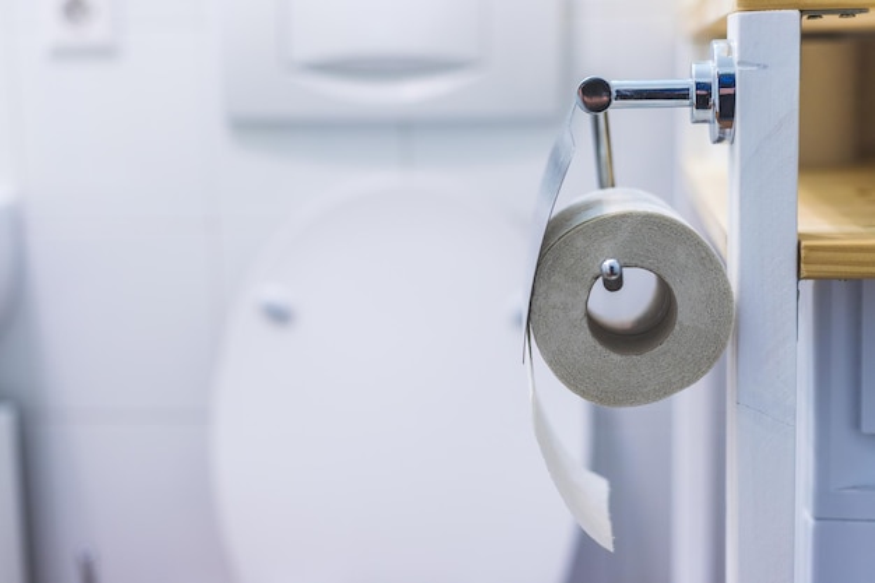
1. Work out how far the toilet paper roll @ (x=657, y=329) is from the camera's viewpoint. [centimetres] Answer in JSON.
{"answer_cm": 91.2}
2. So how far away from us is the chrome metal rod @ (x=652, y=94) in this picture (centimetres)? Answer in JSON.
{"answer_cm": 87.6}
3. Camera-to-point at (x=798, y=263) range (centimetres)? Answer in JSON.
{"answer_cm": 83.4}
4. Distance of the chrome metal rod @ (x=652, y=94) relative to the chrome toilet paper holder @ (x=661, y=92) (centimetres)? Answer in JSON.
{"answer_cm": 0.5}
5. From the camera, how far is the chrome toilet paper holder @ (x=661, y=92) (centimetres)? Answer in JSON.
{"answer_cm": 87.3}
6. Depth to the point at (x=639, y=95), please. [centimetres] Answer in JSON.
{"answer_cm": 87.5}
